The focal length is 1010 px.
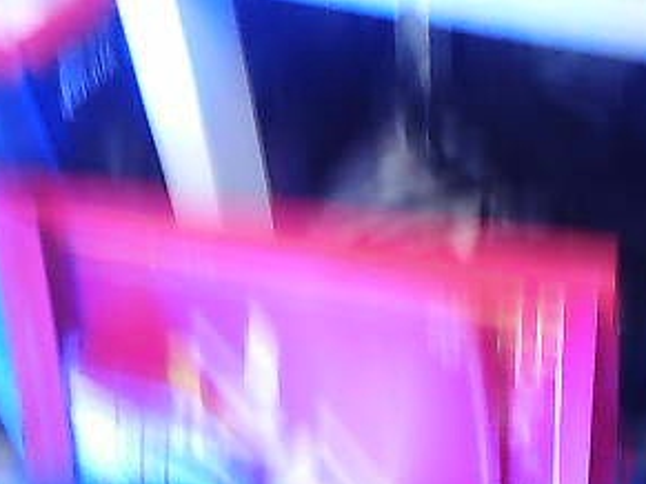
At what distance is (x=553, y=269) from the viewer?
1.386ft

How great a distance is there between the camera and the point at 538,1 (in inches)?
16.28

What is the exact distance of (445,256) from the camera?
442 millimetres

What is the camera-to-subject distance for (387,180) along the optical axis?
77.4 centimetres

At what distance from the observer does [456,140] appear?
0.76 m
